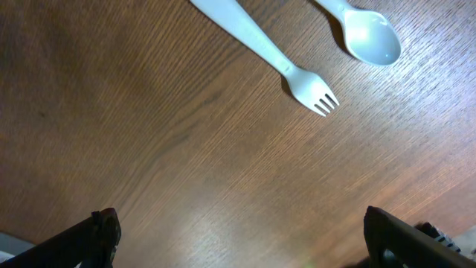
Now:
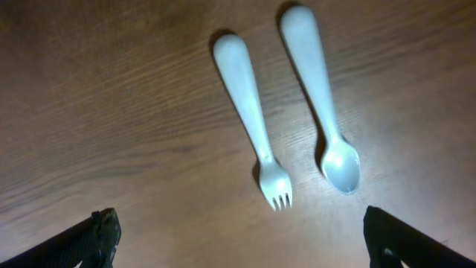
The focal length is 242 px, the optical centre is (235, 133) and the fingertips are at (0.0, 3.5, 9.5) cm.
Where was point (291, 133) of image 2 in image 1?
[302, 33]
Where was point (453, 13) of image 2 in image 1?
out of view
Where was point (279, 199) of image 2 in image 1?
[322, 103]
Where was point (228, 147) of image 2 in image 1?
[249, 76]
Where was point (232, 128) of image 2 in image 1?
[242, 58]
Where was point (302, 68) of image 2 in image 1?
out of view
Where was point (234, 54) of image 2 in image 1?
out of view
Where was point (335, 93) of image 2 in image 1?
out of view
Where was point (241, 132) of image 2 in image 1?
[252, 57]
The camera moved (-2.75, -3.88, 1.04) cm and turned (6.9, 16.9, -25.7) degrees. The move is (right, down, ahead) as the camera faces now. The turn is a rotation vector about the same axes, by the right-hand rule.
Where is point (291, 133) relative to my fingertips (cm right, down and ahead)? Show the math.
In image 1: (302, 33)
Lens distortion: small
Without the rotation = (302, 33) rotated by (-6.9, -16.9, 25.7) degrees = (257, 89)
Shift in y = 89 − 133 = -44 px
Pixels from centre = 89 − 133 = -44 px
Depth = (focal length × move down − pixels from centre × move ahead) ÷ shift = (242 × (-3.88) − (-44) × 1.04) ÷ (-44) = (-938.96 − (-45.76)) ÷ (-44) = -893.2 ÷ (-44) = 20.3 cm
Right of the camera = (x − centre x) × depth ÷ focal length = (291 − 235) × 20.3 ÷ 242 = 4.7 cm
Down from the camera = (y − centre y) × depth ÷ focal length = (133 − 133) × 20.3 ÷ 242 = 0.0 cm
From the fingertips = (right, down, depth) − fingertips = (4.7, 0.0, 20.3) − (0.0, 3.5, 9.5) = (4.7, -3.5, 10.8) cm
Between the fingers? no
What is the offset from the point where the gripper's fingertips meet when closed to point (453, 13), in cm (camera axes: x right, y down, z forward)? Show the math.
In image 1: out of view, so can't triangulate
Depth ≈ 17.4 cm
Right of the camera = (x − centre x) × depth ÷ focal length = (453 − 235) × 17.4 ÷ 242 = 15.7 cm
Down from the camera = (y − centre y) × depth ÷ focal length = (13 − 133) × 17.4 ÷ 242 = -8.6 cm
From the fingertips = (right, down, depth) − fingertips = (15.7, -8.6, 17.4) − (0.0, 3.5, 9.5) = (15.7, -12.1, 7.9) cm
Between the fingers? no
